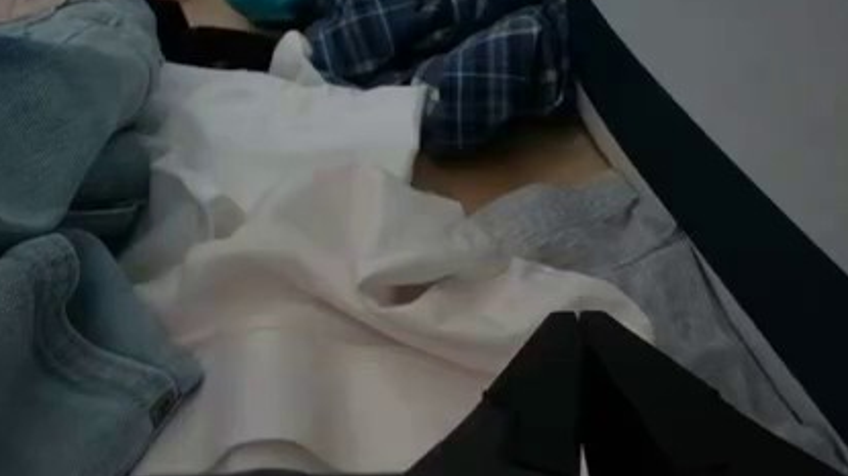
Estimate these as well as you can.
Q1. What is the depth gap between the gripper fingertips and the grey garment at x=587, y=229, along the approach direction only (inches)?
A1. Around 7.0 inches forward.

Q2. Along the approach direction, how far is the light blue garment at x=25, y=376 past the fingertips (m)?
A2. 0.069 meters.

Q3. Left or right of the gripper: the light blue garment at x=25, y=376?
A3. From what I can see, left.

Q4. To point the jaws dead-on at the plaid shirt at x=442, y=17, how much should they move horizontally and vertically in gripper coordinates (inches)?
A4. Aligning the claw with the plaid shirt at x=442, y=17 in the tool frame takes 2.0 inches to the left and 1.3 inches up.

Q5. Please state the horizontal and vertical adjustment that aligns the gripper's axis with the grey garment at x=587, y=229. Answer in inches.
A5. Move 0.9 inches to the right and 2.0 inches down.

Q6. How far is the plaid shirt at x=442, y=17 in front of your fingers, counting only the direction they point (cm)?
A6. Looks like 29.5 centimeters.

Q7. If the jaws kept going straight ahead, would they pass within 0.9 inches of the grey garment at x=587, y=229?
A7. nope

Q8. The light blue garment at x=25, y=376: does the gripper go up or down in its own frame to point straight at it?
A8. Move down.

